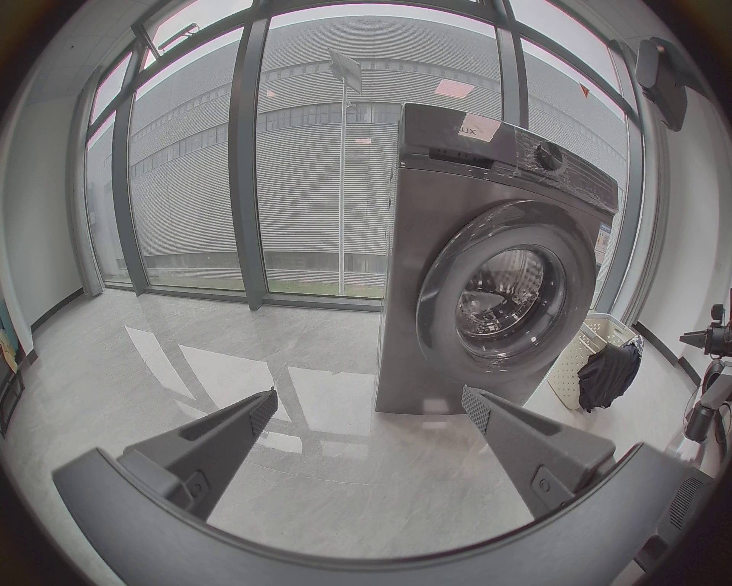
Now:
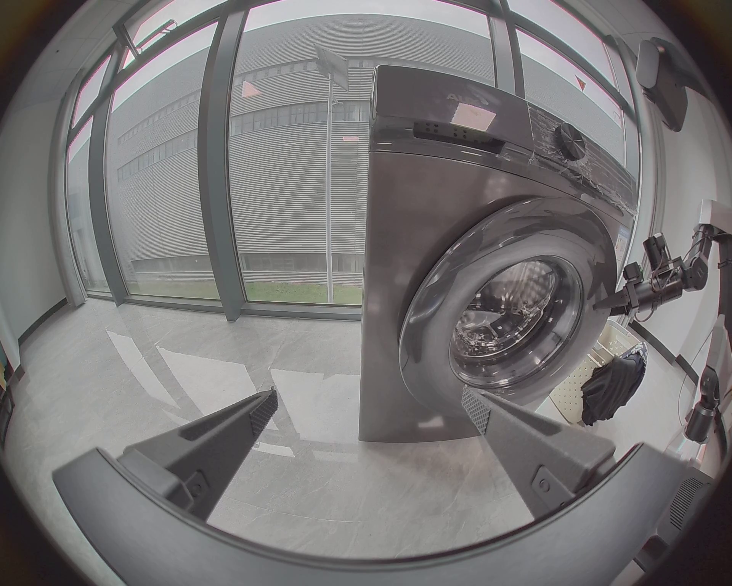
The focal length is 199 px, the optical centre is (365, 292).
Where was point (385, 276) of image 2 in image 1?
[406, 258]
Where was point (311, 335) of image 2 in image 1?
[329, 323]
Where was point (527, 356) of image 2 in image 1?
[524, 335]
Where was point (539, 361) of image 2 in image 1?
[535, 339]
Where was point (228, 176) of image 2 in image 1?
[254, 175]
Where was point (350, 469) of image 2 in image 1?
[367, 437]
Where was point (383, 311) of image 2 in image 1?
[403, 286]
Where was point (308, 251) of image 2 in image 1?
[328, 246]
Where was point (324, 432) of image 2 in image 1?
[343, 405]
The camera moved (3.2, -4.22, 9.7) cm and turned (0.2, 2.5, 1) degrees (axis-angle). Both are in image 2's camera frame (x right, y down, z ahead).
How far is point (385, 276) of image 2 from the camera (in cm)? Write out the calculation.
In image 1: (406, 258)
Lens distortion: small
Without the rotation = (406, 258) rotated by (-0.2, -2.5, -1) degrees = (396, 258)
Shift in y = 258 - 276 = -18 px
Pixels from centre = 258 - 292 = -34 px
Depth = (focal length * move down - pixels from centre * move ahead) / shift = (199 * (-4.22) - (-34) * 9.7) / (-18) = (-839.78 - (-329.8)) / (-18) = -509.98 / (-18) = 28.3 cm
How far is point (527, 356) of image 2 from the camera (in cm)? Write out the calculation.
In image 1: (524, 335)
Lens distortion: too large to triangulate
Depth by eye ≈ 38.0 cm
